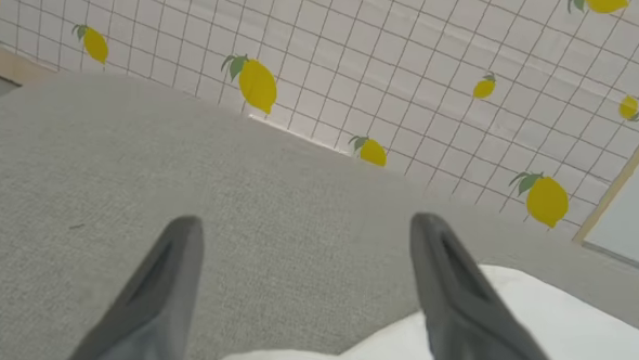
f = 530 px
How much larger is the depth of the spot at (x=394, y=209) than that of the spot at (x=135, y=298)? about 13.6 in
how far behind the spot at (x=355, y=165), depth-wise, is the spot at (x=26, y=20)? about 21.6 in
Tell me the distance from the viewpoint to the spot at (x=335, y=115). about 40.0 in
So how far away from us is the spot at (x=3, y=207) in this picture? about 11.8 in
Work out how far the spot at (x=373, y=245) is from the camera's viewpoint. about 14.7 in
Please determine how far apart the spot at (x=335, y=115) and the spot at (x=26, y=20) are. about 25.5 in
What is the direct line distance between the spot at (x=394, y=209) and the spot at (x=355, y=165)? about 2.6 in
